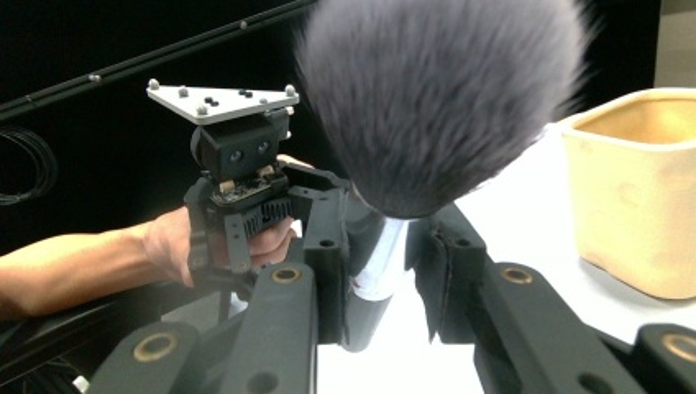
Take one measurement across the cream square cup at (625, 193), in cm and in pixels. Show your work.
Actual size ≈ 12.8 cm
Edges: (625, 96), (625, 281)
Apparent size = 281 - 96 = 185 px
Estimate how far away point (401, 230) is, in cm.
7.8
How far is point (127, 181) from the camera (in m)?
0.707
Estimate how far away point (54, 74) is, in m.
0.624
